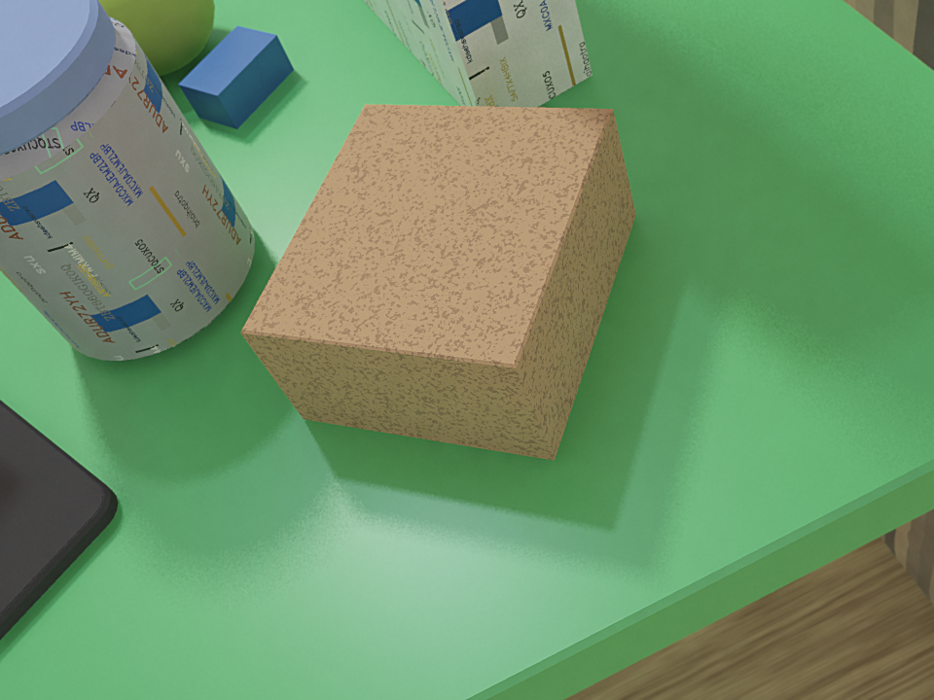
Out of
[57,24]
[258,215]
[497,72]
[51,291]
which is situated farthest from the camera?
[258,215]

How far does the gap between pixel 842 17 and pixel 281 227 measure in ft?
0.808

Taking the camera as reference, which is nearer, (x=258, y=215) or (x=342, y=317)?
(x=342, y=317)

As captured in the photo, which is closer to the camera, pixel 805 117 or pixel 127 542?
pixel 127 542

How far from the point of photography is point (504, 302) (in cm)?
31.6

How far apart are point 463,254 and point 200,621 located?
0.479 ft

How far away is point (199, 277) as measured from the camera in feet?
1.321

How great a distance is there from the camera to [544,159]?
0.348 m

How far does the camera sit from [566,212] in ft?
1.086

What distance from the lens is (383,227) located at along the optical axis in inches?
13.77

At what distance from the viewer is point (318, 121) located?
0.484 meters

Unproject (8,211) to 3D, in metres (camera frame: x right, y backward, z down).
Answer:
(-0.152, -0.351, -0.046)

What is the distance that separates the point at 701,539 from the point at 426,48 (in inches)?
10.01

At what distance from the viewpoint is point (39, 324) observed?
45.3 cm

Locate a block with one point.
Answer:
[236,77]

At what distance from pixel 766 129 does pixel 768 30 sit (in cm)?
5.9

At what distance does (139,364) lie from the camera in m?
0.421

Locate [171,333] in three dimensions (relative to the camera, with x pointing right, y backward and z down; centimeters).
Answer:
(-11.4, -40.9, -0.6)
